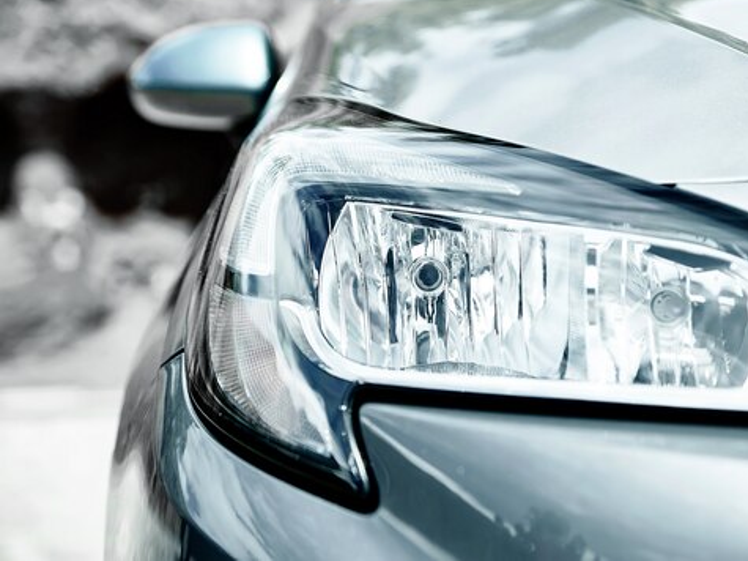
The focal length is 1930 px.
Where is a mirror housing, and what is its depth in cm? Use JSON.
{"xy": [205, 76], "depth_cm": 252.1}
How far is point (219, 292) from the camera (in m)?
1.669
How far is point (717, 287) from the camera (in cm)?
156.1
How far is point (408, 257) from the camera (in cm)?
158.9
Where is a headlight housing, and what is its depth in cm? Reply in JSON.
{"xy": [517, 295], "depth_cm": 157.6}
